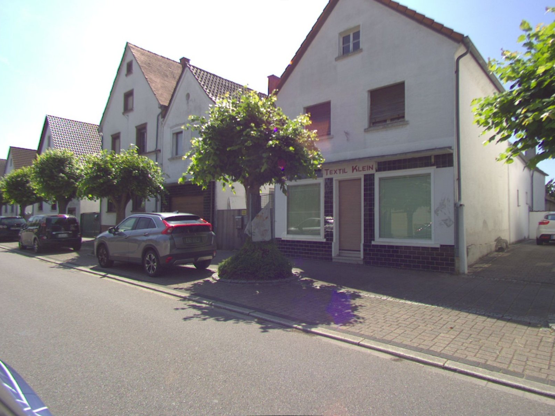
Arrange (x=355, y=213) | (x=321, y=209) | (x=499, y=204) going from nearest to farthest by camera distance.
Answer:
(x=355, y=213), (x=321, y=209), (x=499, y=204)

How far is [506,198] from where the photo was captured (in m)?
13.8

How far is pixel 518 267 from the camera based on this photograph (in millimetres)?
9094

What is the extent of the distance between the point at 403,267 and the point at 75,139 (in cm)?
3255

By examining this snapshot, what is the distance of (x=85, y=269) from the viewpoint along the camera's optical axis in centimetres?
1051

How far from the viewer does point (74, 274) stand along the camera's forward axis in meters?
9.79

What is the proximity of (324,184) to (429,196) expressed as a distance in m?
3.44

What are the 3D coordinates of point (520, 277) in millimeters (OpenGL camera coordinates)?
(5743, -1608, -8033)

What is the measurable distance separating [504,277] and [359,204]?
431cm

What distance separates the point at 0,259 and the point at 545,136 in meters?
16.8

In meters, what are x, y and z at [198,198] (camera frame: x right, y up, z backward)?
(-3.81, 0.43, -16.78)

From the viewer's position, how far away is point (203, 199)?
638 inches

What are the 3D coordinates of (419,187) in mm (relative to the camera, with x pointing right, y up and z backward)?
(3959, 547, -9505)

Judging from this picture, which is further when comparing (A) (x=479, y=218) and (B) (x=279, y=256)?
(A) (x=479, y=218)

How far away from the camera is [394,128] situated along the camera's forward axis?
10.0m

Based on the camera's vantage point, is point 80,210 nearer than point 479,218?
No

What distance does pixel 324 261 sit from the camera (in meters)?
11.4

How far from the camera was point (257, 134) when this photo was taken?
7.35 m

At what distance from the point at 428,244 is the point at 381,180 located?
2.26 m

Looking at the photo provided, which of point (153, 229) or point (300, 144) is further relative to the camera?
point (153, 229)

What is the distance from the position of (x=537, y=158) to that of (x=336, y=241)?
21.1 ft

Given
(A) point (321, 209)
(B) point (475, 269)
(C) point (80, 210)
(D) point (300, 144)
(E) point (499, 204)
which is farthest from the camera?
(C) point (80, 210)

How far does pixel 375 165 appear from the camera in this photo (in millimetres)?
10376
